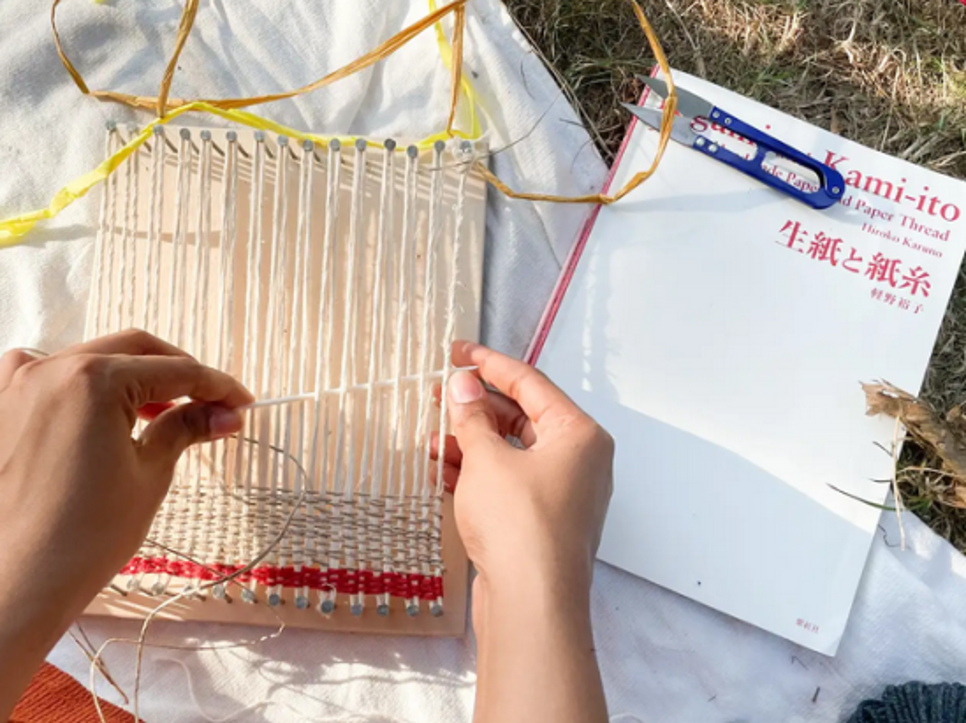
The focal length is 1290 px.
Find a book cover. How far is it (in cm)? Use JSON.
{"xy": [755, 363], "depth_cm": 66.6}
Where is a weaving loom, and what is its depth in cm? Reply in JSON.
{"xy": [315, 370], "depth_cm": 64.1}
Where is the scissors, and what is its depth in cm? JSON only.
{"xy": [746, 132], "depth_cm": 67.5}
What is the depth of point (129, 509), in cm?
53.6
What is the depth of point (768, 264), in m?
0.674
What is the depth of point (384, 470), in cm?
63.5
